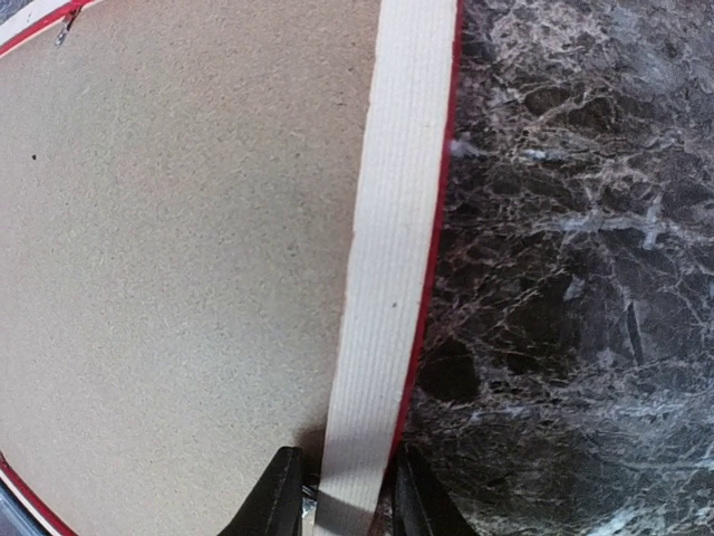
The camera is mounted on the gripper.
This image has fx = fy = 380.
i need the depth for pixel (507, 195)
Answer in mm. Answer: It's 82 mm away.
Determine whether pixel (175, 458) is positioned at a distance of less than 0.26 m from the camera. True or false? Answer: true
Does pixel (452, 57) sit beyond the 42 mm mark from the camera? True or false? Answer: true
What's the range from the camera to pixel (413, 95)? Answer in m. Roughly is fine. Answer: I'd say 0.08 m.
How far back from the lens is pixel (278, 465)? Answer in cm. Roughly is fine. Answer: That's 8 cm.
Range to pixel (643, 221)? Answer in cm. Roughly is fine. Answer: Its depth is about 7 cm.
